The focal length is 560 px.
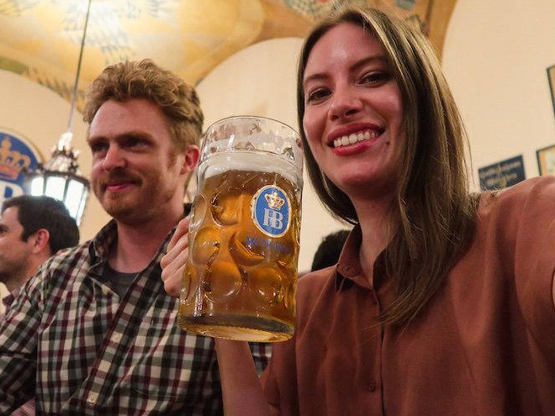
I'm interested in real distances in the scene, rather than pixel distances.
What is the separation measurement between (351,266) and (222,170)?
370 millimetres

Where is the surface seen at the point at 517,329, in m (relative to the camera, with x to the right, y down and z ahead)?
(0.32, 0.16, 0.77)

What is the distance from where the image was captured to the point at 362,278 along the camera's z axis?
0.98 meters

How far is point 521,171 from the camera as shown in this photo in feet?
12.2

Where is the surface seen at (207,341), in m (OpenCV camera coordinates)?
(-0.16, 0.30, 1.23)

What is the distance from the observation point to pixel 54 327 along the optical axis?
4.36 ft

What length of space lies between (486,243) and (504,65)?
3580mm

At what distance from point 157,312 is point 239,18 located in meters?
5.32

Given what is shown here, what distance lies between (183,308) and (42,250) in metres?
2.57

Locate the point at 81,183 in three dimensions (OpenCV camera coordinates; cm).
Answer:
(-144, -18, 401)

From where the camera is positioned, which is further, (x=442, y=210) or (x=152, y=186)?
(x=152, y=186)

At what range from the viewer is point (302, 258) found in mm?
5032

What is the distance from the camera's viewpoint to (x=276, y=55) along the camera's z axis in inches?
233

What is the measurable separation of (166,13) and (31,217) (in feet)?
13.1

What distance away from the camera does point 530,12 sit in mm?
3907

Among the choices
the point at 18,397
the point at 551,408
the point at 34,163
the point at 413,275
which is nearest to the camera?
the point at 551,408

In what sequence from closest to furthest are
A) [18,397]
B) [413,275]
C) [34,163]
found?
[413,275], [18,397], [34,163]

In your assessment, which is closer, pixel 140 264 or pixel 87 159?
pixel 140 264

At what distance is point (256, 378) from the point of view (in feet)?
3.22

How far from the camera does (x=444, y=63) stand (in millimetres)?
4436

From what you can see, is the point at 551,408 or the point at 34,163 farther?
the point at 34,163

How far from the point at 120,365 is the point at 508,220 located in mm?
876

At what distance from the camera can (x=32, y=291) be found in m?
1.46
